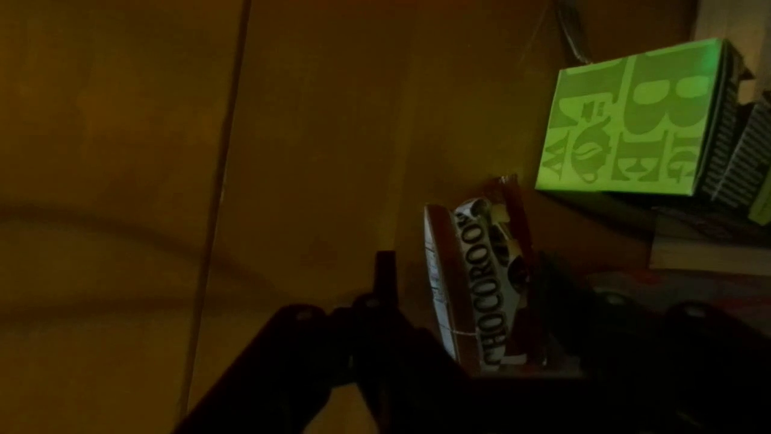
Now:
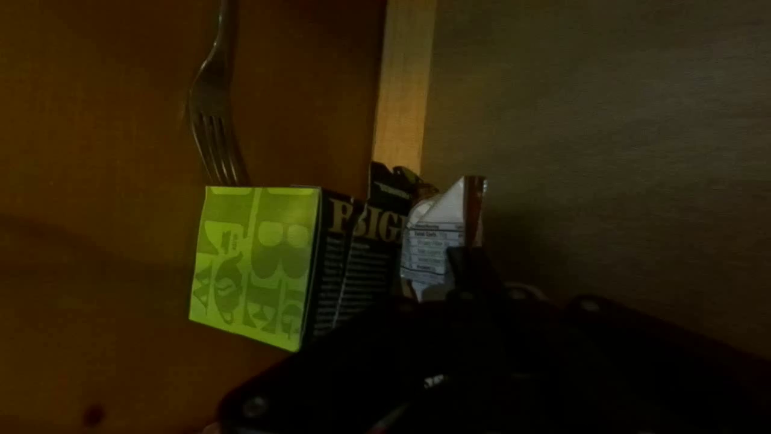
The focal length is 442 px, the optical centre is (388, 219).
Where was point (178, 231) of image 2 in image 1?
[536, 107]
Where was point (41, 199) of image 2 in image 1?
[462, 55]
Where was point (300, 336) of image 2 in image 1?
[695, 177]
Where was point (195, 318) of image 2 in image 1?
[543, 186]
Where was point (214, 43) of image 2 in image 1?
out of view
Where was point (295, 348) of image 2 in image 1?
[688, 190]
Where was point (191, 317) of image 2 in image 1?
[538, 186]
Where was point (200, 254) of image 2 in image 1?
[552, 129]
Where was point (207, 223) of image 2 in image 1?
[562, 100]
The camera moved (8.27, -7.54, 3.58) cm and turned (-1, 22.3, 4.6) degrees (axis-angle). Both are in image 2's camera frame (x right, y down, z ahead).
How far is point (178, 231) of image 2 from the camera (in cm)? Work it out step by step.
Match in image 1: (536, 107)
Lens distortion: small
Without the rotation = (536, 107) rotated by (1, -22.3, -4.6) degrees = (350, 100)
Shift in x = 350 − 178 = 172 px
Pixels from centre = 350 − 388 = -38 px
Depth = (focal length × move right − pixels from centre × move ahead) ÷ shift = (442 × 8.27 − (-38) × 3.58) ÷ 172 = (3655.34 − (-136.04)) ÷ 172 = 3791.38 ÷ 172 = 22.0 cm
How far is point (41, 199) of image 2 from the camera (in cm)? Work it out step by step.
Match in image 1: (462, 55)
Lens distortion: small
Without the rotation = (462, 55) rotated by (1, -22.3, -4.6) degrees = (273, 45)
Shift in x = 273 − 41 = 232 px
Pixels from centre = 273 − 388 = -115 px
Depth = (focal length × move right − pixels from centre × move ahead) ÷ shift = (442 × 8.27 − (-115) × 3.58) ÷ 232 = (3655.34 − (-411.7)) ÷ 232 = 4067.04 ÷ 232 = 17.5 cm
